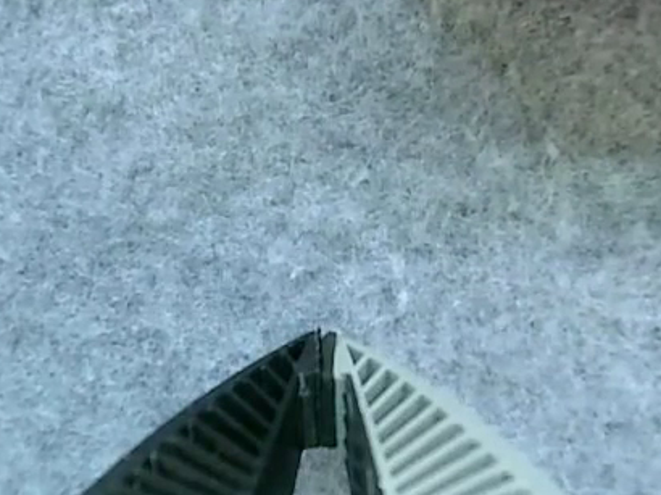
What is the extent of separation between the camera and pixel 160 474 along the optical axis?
9.2cm

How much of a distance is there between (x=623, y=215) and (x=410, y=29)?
0.048 meters

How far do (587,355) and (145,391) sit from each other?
0.251 feet

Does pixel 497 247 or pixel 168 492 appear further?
pixel 497 247

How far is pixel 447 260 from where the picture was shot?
123 millimetres

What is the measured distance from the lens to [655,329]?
12.0cm

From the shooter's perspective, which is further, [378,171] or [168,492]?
[378,171]

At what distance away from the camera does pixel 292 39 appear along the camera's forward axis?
125mm

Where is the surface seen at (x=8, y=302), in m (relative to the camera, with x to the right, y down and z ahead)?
(-0.056, 0.010, 0.131)

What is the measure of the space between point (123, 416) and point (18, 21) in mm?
72

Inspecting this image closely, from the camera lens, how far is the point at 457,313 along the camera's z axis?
12.3cm

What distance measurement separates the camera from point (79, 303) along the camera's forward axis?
130mm

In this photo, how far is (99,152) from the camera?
0.128 metres

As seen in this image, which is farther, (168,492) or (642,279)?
(642,279)

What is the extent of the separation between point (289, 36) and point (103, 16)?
1.29 inches

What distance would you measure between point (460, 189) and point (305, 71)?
33 mm

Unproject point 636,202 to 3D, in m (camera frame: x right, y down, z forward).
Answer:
(0.051, -0.008, 0.120)

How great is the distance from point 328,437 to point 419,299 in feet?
0.091

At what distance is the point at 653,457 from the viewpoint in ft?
0.396

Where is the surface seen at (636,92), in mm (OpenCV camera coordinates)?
(51, -26, 119)

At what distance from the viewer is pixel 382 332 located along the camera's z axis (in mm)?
125
